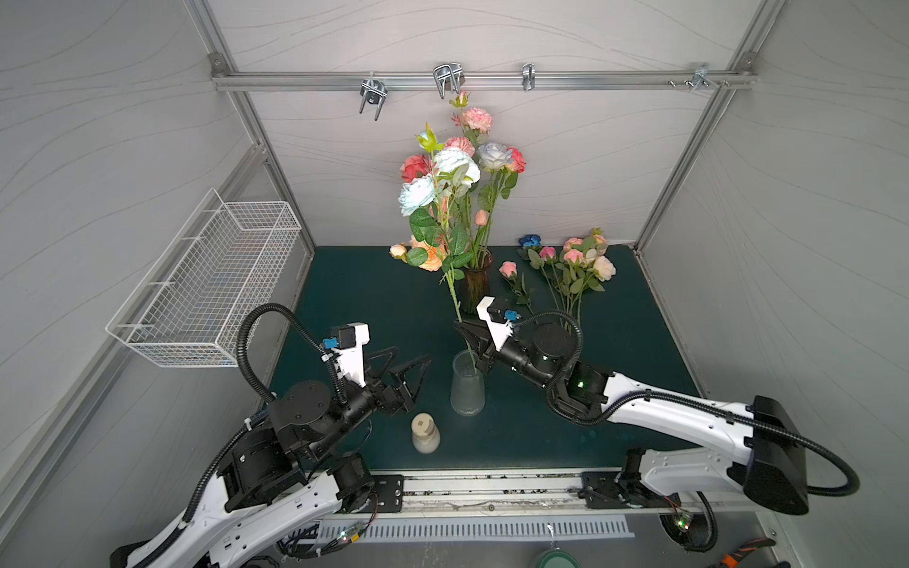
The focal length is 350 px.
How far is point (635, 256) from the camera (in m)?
1.244
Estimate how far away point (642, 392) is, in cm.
51.0
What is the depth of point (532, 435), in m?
0.834
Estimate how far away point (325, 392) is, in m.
0.433
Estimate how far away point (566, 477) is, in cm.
78.5
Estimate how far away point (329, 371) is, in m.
0.480
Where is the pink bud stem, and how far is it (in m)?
(480, 216), 0.902 m
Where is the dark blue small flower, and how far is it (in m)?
(529, 240), 1.202 m
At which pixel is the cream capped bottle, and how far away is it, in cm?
(426, 435), 73.6 cm
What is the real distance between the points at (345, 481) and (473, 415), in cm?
32.7
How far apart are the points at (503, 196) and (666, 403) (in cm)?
61.7
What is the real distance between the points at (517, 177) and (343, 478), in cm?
80.3
